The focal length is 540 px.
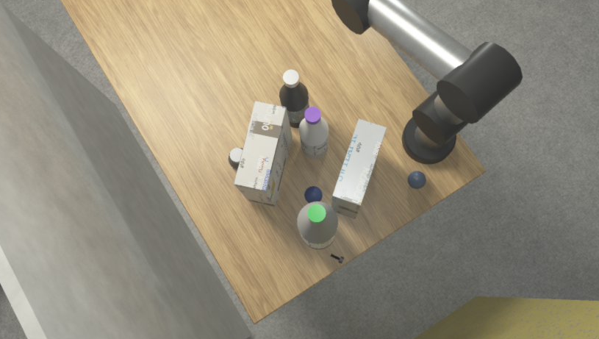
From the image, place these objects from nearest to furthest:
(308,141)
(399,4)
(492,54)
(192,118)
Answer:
1. (492,54)
2. (399,4)
3. (308,141)
4. (192,118)

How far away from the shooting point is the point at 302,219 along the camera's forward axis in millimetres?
974

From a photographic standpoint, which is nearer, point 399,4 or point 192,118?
point 399,4

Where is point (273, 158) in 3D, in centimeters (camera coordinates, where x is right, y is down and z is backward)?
(-5.0, -2.1, -100.5)

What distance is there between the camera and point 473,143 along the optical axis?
2.091 meters

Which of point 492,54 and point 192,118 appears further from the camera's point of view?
point 192,118

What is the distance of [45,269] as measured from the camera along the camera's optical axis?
743mm

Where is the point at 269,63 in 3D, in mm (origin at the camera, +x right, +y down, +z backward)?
(-71, -250, -1271)

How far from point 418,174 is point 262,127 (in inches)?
14.43

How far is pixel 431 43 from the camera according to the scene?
864mm

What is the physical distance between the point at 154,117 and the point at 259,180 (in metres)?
0.396

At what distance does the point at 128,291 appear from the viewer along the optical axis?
1.004 m

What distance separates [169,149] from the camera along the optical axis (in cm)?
123.5

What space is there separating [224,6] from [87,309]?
0.806m

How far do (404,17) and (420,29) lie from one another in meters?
0.037

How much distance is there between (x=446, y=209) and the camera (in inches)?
80.32

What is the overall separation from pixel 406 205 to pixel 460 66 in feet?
1.398

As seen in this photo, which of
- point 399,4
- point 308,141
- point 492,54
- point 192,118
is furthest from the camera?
point 192,118

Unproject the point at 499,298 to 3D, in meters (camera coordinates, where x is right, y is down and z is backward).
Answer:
(0.626, 0.403, -1.690)

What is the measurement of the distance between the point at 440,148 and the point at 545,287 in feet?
3.588

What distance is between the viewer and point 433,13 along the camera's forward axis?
2.218 metres

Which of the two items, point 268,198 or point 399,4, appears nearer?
point 399,4

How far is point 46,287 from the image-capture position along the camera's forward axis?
71.6 centimetres
